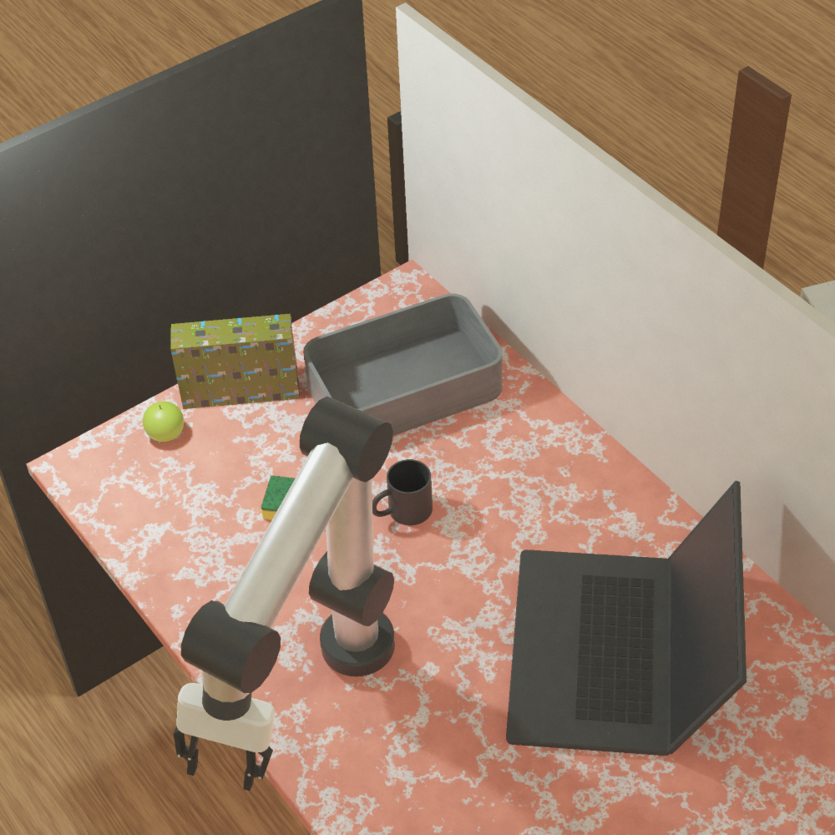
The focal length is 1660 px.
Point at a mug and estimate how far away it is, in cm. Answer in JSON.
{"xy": [407, 493], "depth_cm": 265.6}
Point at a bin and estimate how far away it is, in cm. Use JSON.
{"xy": [409, 363], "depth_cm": 295.9}
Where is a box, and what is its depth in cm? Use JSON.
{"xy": [235, 361], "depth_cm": 283.0}
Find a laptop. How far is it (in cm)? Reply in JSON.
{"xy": [630, 641], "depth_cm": 253.4}
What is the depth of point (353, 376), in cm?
294.3
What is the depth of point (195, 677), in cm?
253.3
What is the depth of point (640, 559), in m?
2.639
